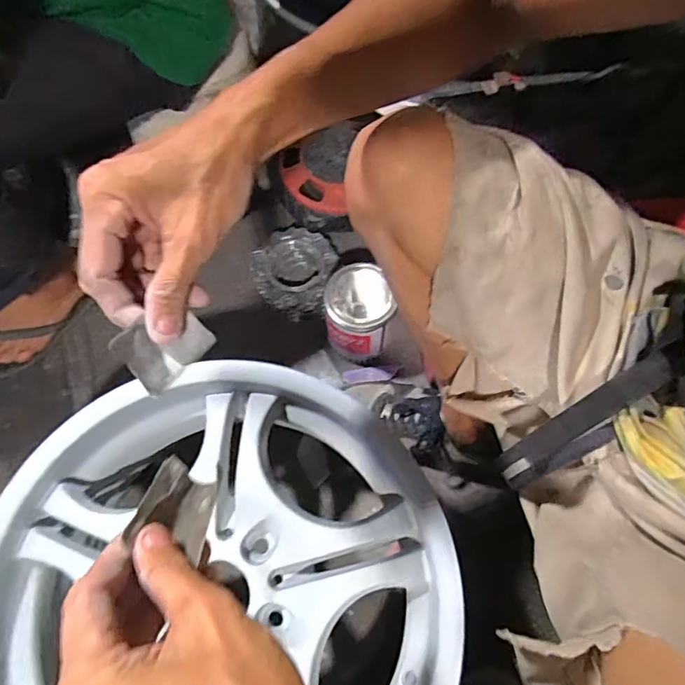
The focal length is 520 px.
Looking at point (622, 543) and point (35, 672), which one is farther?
point (35, 672)

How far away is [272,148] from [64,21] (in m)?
0.381

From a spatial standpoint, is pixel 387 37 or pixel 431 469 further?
pixel 431 469

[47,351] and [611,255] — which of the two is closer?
[611,255]

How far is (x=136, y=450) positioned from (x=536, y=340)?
1.506 ft

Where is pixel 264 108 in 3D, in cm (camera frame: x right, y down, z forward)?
(-4.5, -13.4, 29.6)

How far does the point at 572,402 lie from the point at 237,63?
0.657 meters

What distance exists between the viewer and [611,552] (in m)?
0.420

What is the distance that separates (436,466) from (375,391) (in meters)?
0.138

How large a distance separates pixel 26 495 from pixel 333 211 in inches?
22.33

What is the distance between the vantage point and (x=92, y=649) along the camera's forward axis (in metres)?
0.193

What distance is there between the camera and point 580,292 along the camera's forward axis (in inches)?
16.71

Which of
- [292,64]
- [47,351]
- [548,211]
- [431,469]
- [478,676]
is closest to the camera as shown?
[292,64]

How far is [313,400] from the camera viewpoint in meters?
0.559

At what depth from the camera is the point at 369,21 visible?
329 mm

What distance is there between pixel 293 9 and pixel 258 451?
0.703 m

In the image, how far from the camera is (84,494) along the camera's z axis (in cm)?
54.2

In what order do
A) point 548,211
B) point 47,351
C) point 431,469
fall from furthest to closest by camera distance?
1. point 47,351
2. point 431,469
3. point 548,211

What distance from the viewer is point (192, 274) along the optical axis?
0.968 feet

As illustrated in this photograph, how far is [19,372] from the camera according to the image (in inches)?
31.52

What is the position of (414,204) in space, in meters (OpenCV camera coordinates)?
(0.058, -0.110, 0.413)

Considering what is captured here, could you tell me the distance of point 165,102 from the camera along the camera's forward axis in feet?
2.303

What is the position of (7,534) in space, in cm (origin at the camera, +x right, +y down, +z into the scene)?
(-32.8, 18.8, 50.8)
